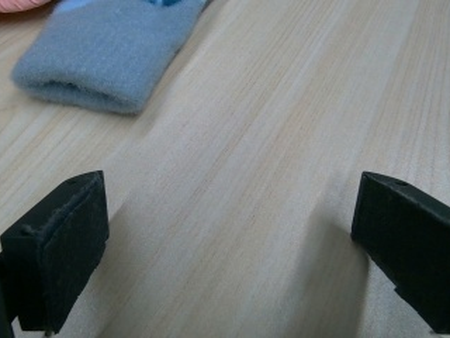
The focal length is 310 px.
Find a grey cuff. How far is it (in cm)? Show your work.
Position in the image: (93, 64)
Endpoints: (21, 56), (173, 56)
Span in pixels = 173 - 21 = 152 px
Actual span ≈ 6.0 cm
Depth = focal length * actual span / span in pixels = 310 * 6.0 / 152 = 12.2 cm
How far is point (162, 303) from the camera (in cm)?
9.3
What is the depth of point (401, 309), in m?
0.09
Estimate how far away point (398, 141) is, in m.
0.12
